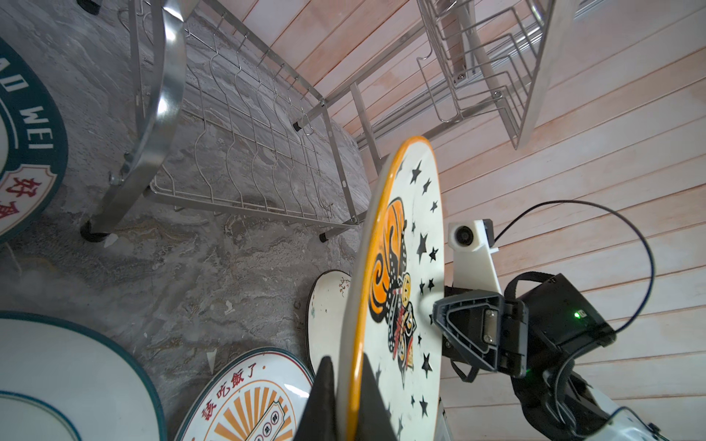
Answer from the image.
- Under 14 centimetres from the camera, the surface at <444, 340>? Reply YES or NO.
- NO
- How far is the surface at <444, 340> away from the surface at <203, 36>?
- 49.3 centimetres
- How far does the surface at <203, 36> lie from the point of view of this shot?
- 36.7 centimetres
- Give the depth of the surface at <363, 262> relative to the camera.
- 7.3 centimetres
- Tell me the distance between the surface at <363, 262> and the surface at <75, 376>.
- 21.8 centimetres
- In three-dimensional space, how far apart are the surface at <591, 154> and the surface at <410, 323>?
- 69.5 centimetres
